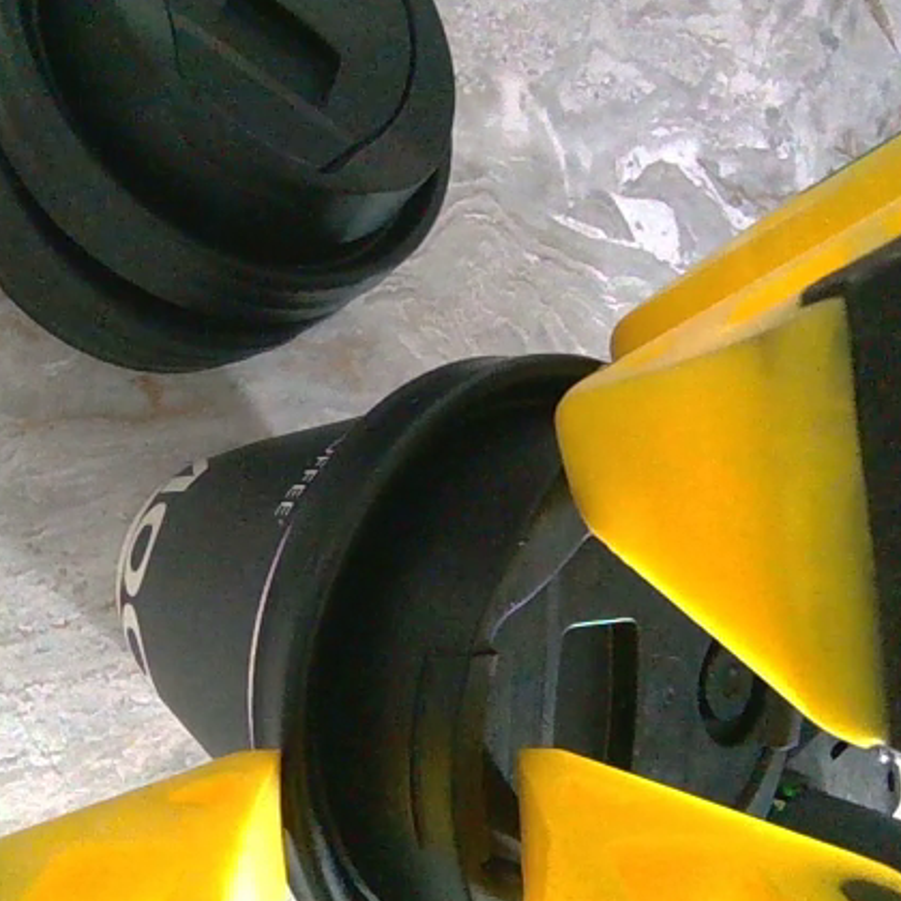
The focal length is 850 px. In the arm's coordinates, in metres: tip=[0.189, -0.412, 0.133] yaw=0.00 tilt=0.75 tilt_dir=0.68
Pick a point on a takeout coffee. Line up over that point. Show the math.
Takeout coffee: at (333, 612)
Spot straight below the gripper: (397, 800)
Offset right in the image ≈ -0.004 m
Offset up in the image ≈ 0.021 m
Image right, in the arm's axes = (cos(yaw), sin(yaw)) = (cos(0.00), sin(0.00)) = (1.000, 0.000)
Image up, in the arm's axes = (-sin(yaw), cos(yaw)) = (0.000, 1.000)
Move = offset right · image right + offset up · image up = -0.004 · (1.000, 0.000) + 0.021 · (0.000, 1.000) = (-0.004, 0.021) m
Target = tip + move = (0.189, -0.412) + (-0.004, 0.021) = (0.185, -0.391) m
Length of the move = √((-0.004)² + 0.021²) = 0.021 m
Lined up before the move (within 0.02 m)? 0.021 ≥ 0.02, so no
